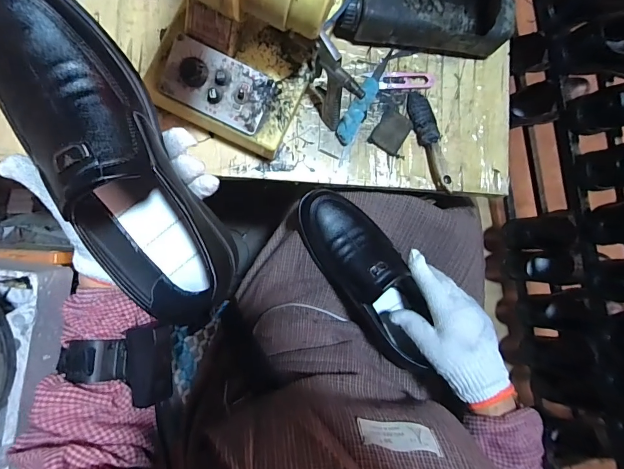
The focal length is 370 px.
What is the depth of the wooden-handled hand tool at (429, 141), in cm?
50.2
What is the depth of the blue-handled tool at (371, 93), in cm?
49.3
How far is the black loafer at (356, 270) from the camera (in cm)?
46.3
